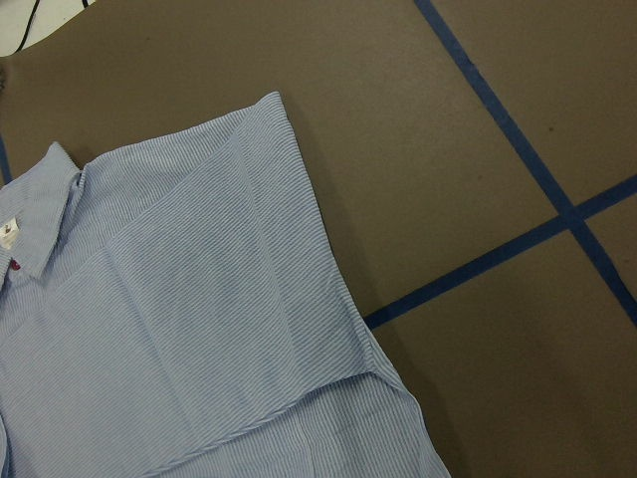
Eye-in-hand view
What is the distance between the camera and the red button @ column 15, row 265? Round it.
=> The red button @ column 15, row 265 sits 41 centimetres from the camera.
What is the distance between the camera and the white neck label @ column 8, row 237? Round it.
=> The white neck label @ column 8, row 237 sits 42 centimetres from the camera.
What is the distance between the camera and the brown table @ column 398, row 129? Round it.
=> The brown table @ column 398, row 129 sits 34 centimetres from the camera.
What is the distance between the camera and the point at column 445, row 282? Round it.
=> The point at column 445, row 282 sits 30 centimetres from the camera.
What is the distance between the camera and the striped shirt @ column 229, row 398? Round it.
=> The striped shirt @ column 229, row 398 sits 32 centimetres from the camera.
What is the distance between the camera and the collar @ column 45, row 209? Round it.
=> The collar @ column 45, row 209 sits 41 centimetres from the camera.
